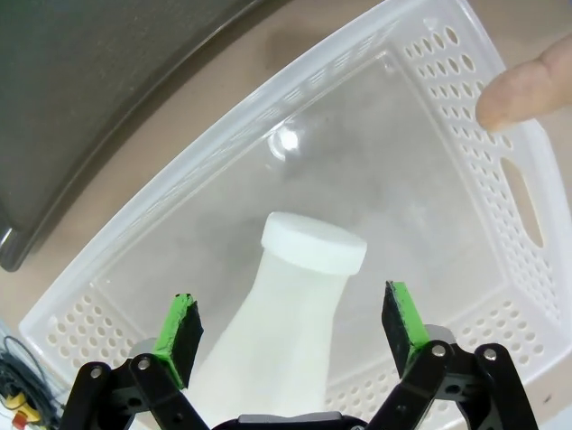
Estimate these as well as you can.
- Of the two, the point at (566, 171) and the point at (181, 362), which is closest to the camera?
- The point at (181, 362).
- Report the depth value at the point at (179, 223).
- Approximately 20 centimetres.
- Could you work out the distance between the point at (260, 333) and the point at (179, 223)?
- Approximately 9 centimetres.
